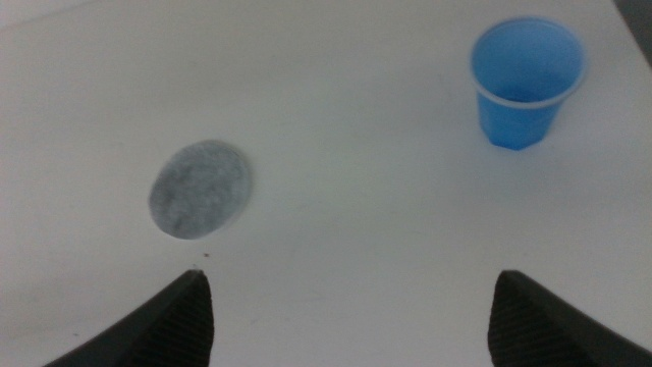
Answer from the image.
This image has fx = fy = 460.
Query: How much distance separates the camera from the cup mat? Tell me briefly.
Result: Looks like 0.393 metres.
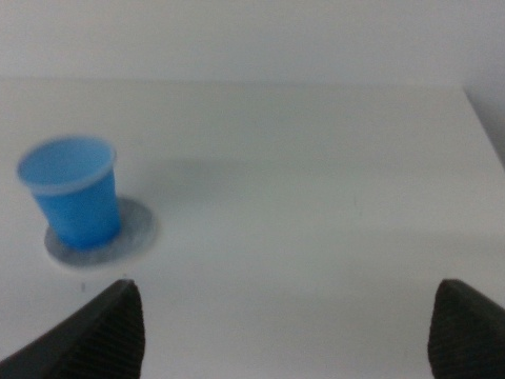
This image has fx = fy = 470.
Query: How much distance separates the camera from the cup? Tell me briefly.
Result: Looks like 0.336 metres.
